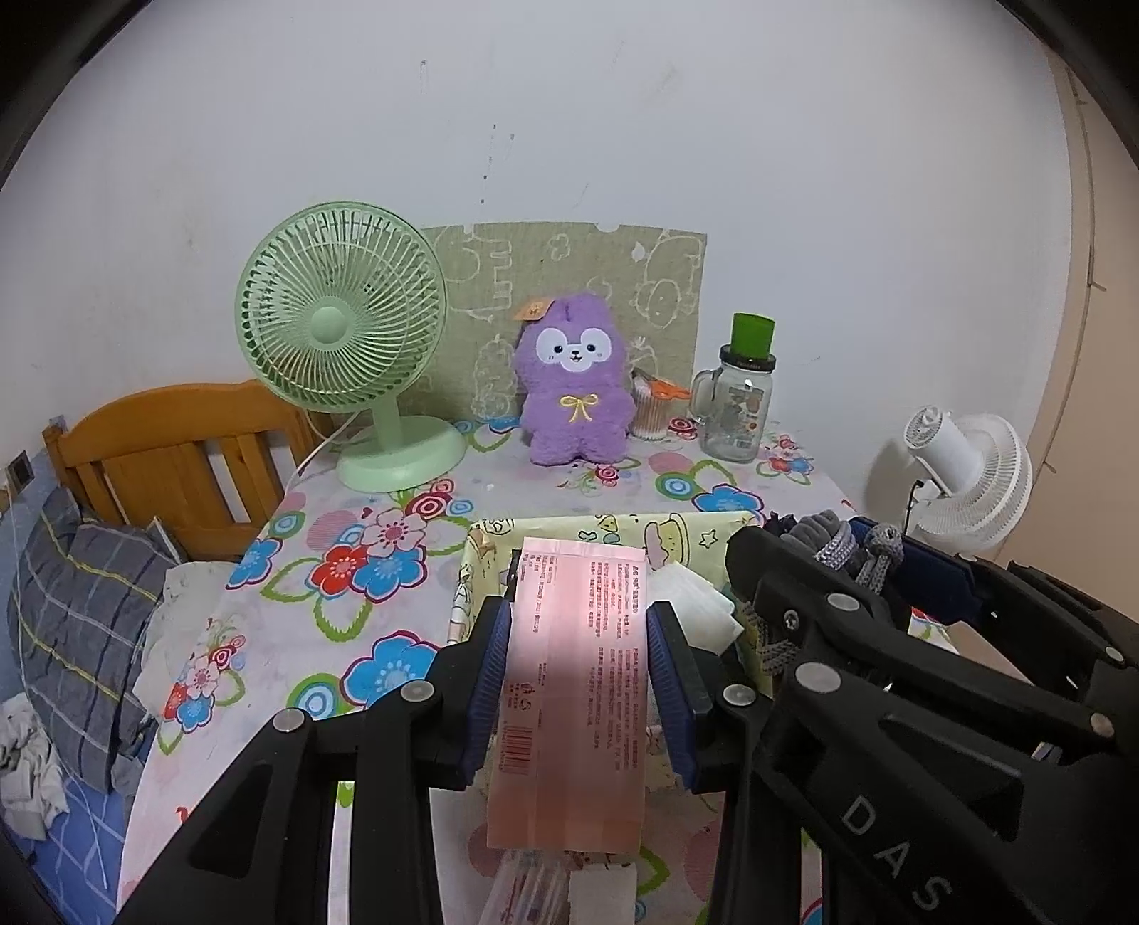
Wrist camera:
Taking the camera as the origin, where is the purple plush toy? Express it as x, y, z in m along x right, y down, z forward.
(0.000, -0.133, 0.495)
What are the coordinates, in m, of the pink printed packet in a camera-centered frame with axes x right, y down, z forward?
(0.001, 0.049, 0.107)
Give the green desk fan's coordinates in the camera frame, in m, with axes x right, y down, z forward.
(-0.207, -0.138, 0.336)
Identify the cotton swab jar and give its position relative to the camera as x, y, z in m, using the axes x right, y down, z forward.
(0.103, -0.114, 0.562)
